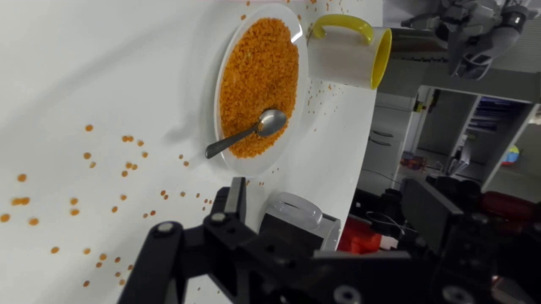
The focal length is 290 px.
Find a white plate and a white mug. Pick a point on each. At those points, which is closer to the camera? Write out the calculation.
White plate: at (248, 167), depth ≈ 33.4 cm
White mug: at (348, 55), depth ≈ 37.3 cm
Compare the depths: 33.4 < 37.3
Closer to the camera: white plate
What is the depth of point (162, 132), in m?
0.23
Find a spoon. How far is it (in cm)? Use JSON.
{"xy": [273, 118], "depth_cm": 34.2}
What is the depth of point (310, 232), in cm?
39.2
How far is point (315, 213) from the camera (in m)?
0.38
